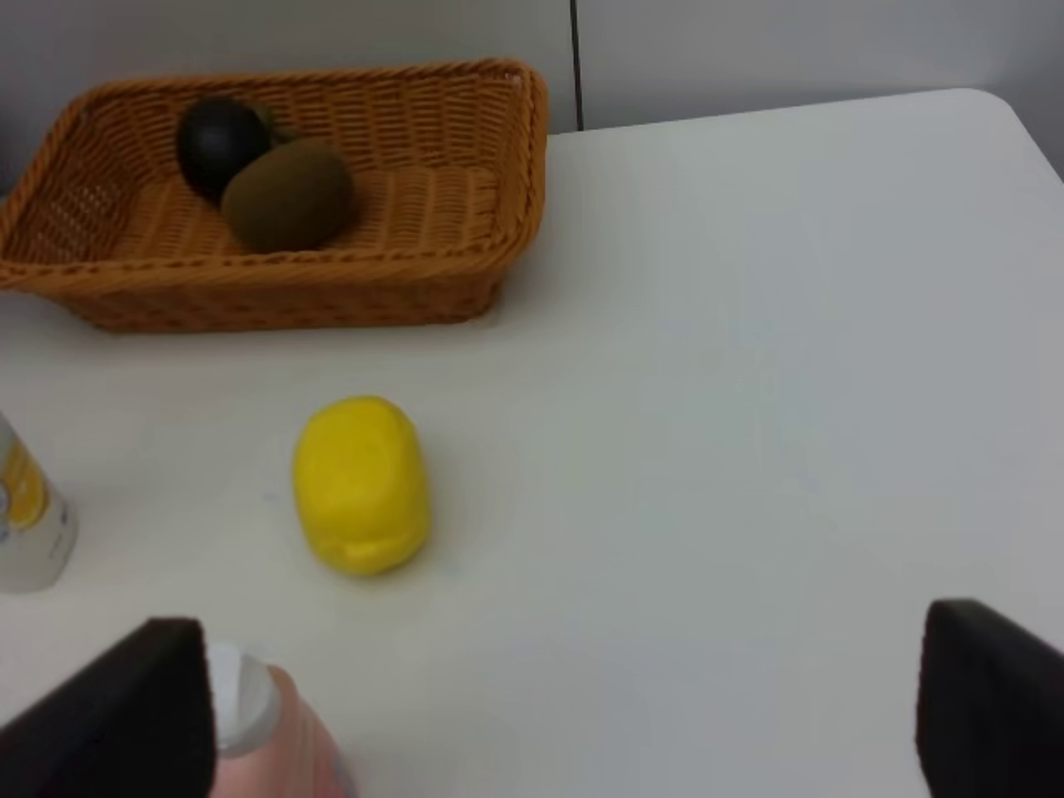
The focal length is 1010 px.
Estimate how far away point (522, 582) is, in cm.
43.8
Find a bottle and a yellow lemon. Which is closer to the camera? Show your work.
Bottle: pixel (278, 752), depth ≈ 30.4 cm
Yellow lemon: pixel (359, 486), depth ≈ 40.9 cm
Depths: 30.4 < 40.9
Closer: bottle
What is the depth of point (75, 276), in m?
0.507
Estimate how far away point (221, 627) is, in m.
0.436
